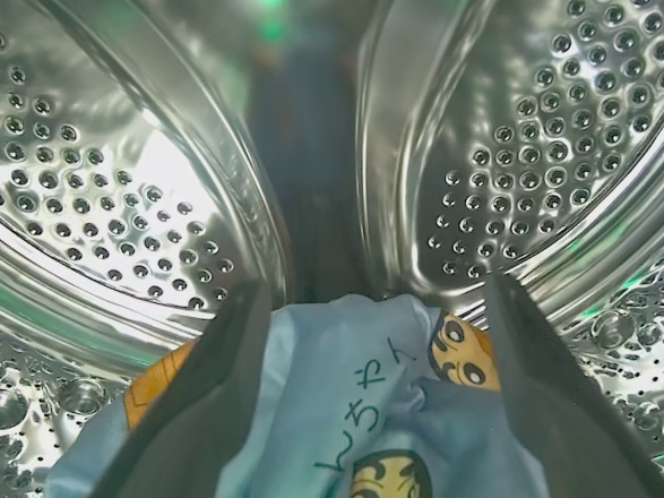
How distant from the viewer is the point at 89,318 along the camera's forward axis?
281 millimetres

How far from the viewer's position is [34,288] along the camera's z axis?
0.898 ft

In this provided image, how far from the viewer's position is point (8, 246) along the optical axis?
0.890ft

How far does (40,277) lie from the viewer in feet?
0.905
